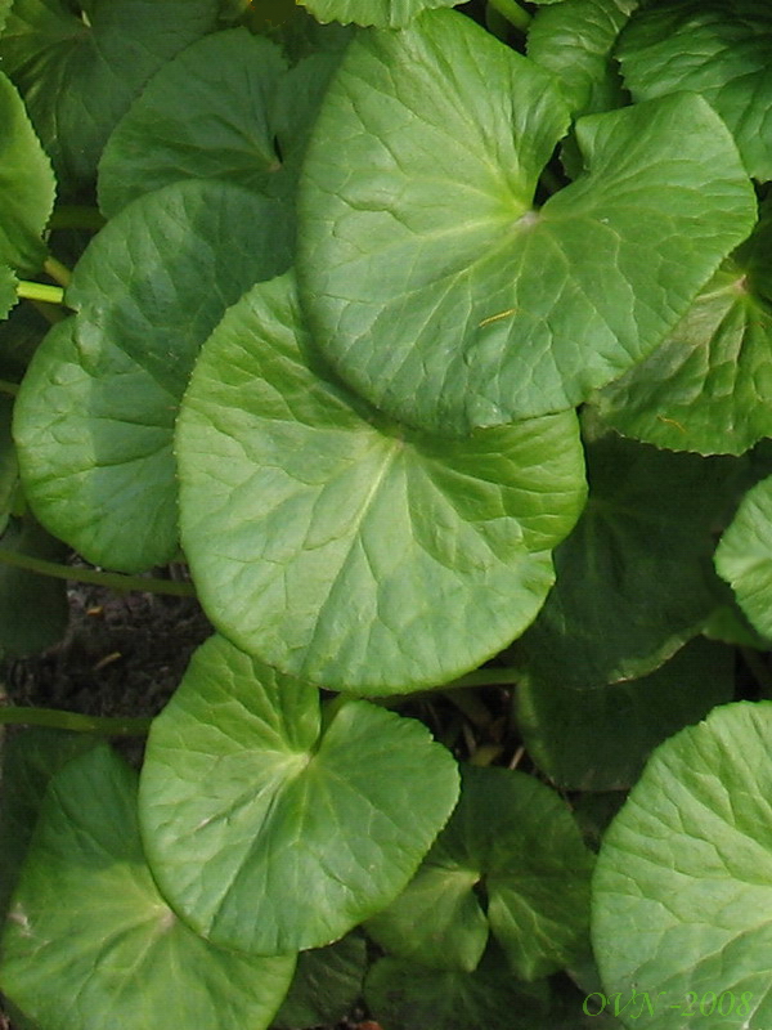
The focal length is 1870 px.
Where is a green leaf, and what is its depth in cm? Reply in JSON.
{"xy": [480, 236], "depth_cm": 45.2}
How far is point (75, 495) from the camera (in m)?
0.500
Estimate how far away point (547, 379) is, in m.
0.424
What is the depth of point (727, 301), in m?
0.481
